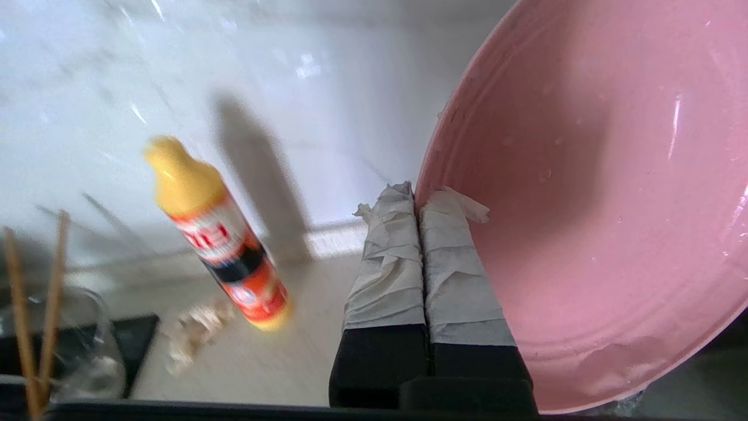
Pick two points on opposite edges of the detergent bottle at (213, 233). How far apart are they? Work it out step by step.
Physical size ≈ 5.3 cm
Opposite edges: (194, 249), (241, 212)
Apparent size = √((241 − 194)² + (249 − 212)²) = 60 px
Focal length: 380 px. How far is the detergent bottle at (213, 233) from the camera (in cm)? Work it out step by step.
Depth = focal length × physical size / apparent size = 380 × 5.3 / 60 = 33.6 cm
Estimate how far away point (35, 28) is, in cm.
34.3
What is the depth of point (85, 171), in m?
0.44
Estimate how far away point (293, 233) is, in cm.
51.8
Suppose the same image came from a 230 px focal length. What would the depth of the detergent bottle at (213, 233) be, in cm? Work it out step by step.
Depth = focal length × physical size / apparent size = 230 × 5.3 / 60 = 20.3 cm
